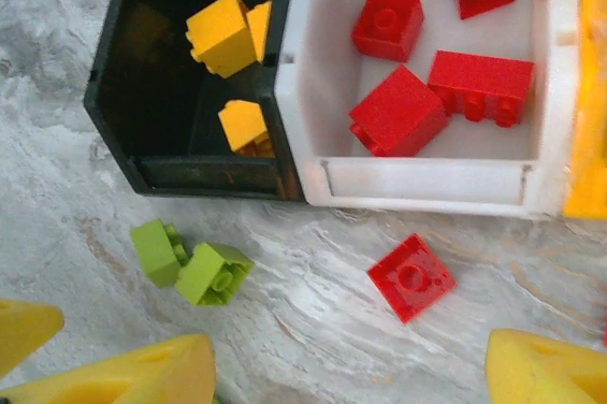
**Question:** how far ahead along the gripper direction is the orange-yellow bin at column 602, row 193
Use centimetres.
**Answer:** Roughly 8.1 centimetres ahead of the tips.

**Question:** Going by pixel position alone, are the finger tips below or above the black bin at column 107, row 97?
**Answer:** The finger tips appear below the black bin at column 107, row 97 in the image.

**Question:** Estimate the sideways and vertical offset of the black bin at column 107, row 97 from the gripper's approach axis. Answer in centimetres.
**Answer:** To line the gripper up with the black bin at column 107, row 97 in its own frame, it should move 13.3 centimetres left and 2.1 centimetres up.

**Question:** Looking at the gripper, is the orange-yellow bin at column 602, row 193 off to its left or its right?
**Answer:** It's right for the orange-yellow bin at column 602, row 193.

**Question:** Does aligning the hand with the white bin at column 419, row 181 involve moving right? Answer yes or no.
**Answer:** Yes.

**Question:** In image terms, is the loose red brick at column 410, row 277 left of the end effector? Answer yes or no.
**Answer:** No.

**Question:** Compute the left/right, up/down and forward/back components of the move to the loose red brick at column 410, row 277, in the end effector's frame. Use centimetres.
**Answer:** Move 3.1 centimetres right, 5.3 centimetres down and 9.9 centimetres forward.

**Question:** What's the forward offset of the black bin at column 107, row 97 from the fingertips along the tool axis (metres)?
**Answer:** Approximately 0.165 metres.

